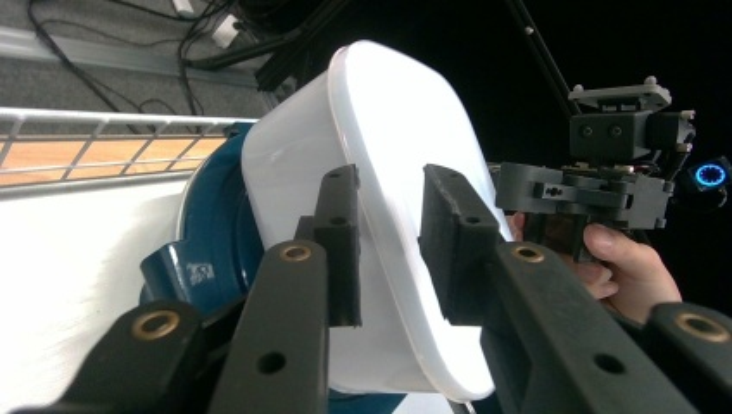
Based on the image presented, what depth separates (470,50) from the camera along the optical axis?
1164 mm

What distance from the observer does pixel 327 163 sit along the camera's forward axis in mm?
131

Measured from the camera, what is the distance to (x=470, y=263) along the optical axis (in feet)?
0.260

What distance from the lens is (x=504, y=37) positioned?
1096 mm

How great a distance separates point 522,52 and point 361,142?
1154 mm

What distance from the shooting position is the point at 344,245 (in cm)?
8.0

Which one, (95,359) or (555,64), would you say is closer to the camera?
(95,359)

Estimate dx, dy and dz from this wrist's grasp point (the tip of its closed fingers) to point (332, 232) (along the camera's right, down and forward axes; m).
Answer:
(-0.012, 0.010, -0.028)

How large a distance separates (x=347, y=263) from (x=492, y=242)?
0.030m

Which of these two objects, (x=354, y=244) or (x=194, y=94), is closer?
(x=354, y=244)

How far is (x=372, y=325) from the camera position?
0.415ft

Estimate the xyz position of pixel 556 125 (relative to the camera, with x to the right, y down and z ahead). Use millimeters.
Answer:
(567, -245, 1109)

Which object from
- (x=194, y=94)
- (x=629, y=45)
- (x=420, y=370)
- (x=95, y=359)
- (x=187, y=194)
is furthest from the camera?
(x=194, y=94)

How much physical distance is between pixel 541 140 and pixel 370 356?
1171mm

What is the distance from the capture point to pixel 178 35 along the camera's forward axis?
1.347 meters

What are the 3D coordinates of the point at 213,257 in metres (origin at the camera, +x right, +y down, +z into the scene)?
(-0.057, 0.019, 0.139)

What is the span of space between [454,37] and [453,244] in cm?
125.2

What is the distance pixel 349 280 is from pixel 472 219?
0.029 meters

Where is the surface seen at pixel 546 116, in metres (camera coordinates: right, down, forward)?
(0.538, -0.272, 1.114)

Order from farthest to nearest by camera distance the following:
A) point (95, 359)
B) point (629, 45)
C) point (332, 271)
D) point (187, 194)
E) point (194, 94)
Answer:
point (194, 94) > point (629, 45) > point (187, 194) > point (332, 271) > point (95, 359)

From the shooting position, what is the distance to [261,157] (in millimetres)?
153

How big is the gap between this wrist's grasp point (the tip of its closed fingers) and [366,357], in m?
0.067

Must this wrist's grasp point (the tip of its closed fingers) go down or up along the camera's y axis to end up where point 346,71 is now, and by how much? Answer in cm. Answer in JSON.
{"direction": "up", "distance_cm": 4.0}

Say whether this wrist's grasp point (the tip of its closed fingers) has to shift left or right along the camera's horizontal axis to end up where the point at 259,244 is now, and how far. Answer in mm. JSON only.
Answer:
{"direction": "left", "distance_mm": 50}

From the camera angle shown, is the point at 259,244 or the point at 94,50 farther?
the point at 94,50

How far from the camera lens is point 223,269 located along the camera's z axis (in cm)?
14.1

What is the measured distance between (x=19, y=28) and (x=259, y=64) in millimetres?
813
